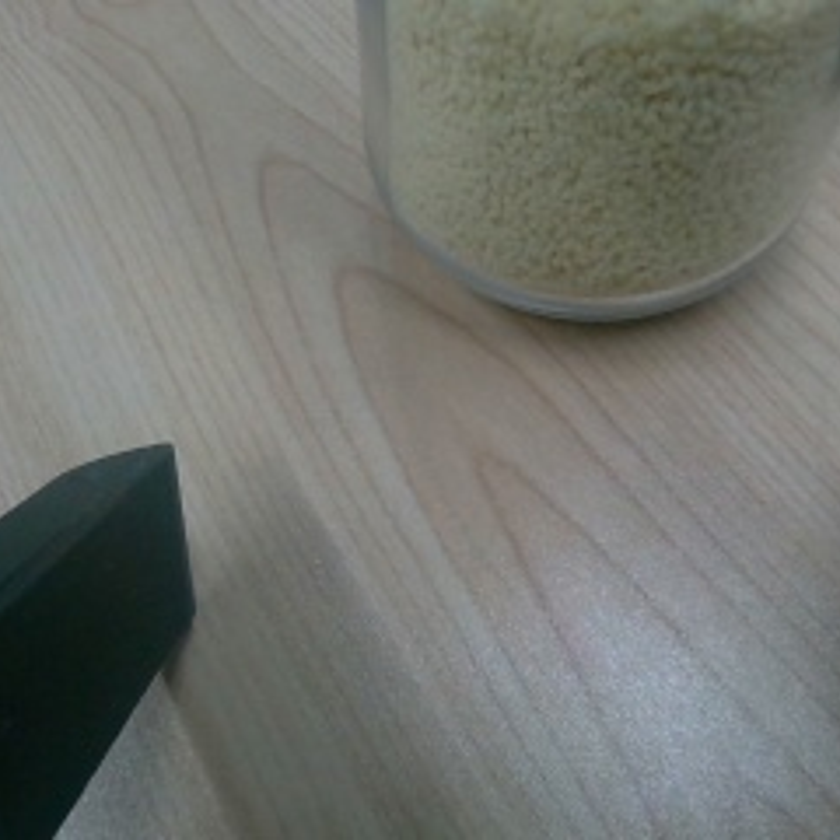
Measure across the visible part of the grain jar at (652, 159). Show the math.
Real span ≈ 5.2 cm
Edges: (372, 159), (820, 159)
Span in pixels = 820 - 372 = 448 px
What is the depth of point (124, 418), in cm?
9.8
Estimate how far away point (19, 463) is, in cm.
9.5
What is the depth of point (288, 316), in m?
0.104
